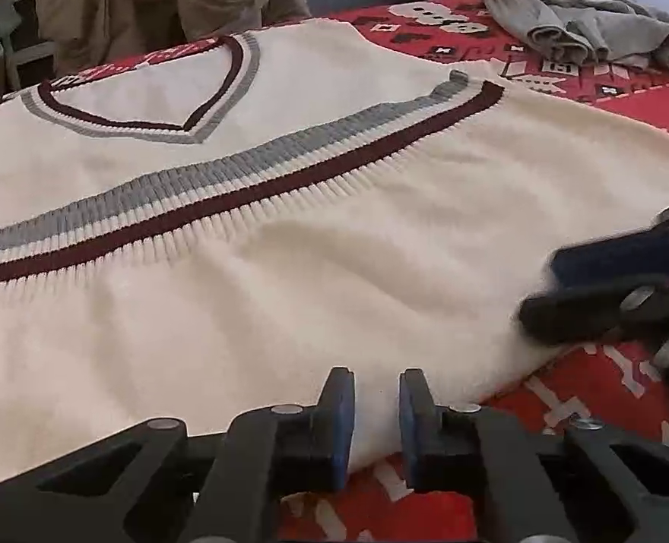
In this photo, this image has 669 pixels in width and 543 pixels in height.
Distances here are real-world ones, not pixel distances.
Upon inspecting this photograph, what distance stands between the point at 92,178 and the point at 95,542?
0.263m

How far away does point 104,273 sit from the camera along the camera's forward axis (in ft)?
0.714

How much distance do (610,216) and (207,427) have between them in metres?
0.187

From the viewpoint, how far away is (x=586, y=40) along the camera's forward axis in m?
0.407

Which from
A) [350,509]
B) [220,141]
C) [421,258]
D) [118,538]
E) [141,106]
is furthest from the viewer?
[141,106]

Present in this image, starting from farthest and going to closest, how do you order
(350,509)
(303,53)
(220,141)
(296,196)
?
(303,53) → (220,141) → (296,196) → (350,509)

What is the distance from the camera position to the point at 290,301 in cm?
20.0

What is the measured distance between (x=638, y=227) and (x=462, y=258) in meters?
0.084

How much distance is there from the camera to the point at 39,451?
0.493ft

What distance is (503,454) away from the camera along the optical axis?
8.3 cm

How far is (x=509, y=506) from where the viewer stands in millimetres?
68

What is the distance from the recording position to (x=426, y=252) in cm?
21.5

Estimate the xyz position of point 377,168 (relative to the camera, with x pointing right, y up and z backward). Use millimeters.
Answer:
(20, 49, -270)

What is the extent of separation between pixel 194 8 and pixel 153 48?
0.171 meters

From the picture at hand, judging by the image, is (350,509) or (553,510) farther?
(350,509)

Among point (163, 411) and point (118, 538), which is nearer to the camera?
point (118, 538)

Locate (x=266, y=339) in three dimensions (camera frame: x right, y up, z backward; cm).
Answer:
(-2.3, -2.3, -18.5)

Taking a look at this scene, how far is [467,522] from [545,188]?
0.530 ft

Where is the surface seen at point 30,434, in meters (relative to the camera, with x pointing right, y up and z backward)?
(-0.096, -0.051, -0.155)

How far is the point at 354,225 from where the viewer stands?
0.759 ft

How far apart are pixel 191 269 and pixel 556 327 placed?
0.444ft

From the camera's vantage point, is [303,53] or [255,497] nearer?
[255,497]

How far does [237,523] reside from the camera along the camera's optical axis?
0.067 meters
